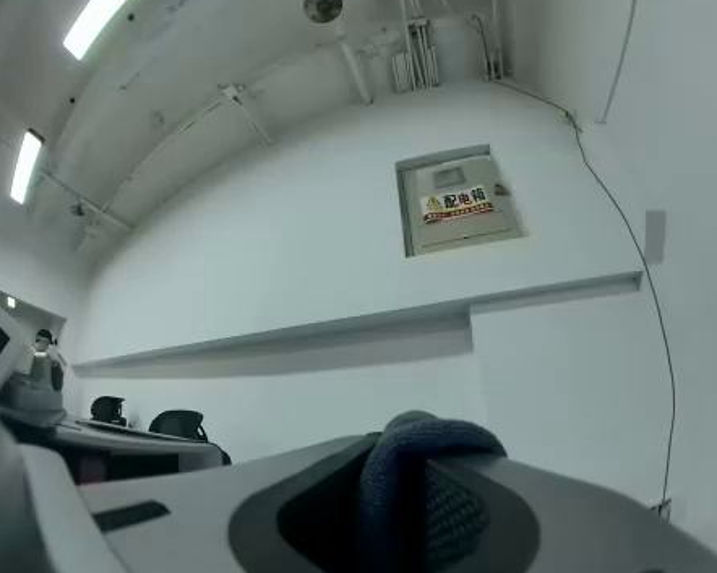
Can you tell how far the surface at (309, 288) is from the camera (inches)? 38.0 inches
Can you tell how far the surface at (193, 247) is from the camera (inches)? 58.7 inches
Can you tell how far the surface at (613, 393) is from the camera (inches)? 18.2 inches
Can you tell how far the surface at (386, 174) is from the camera (inches)? 42.3 inches
Can you tell how far the surface at (479, 109) is from the camera (inches)? 42.1 inches
Can you tell how far the surface at (258, 257) is from the camera (inches)? 45.9 inches
Looking at this photo, what's the depth of the surface at (506, 318) (inches)? 27.2 inches
Estimate the real-world distance between the surface at (613, 393) and the surface at (309, 288). Use inches. 44.5 inches
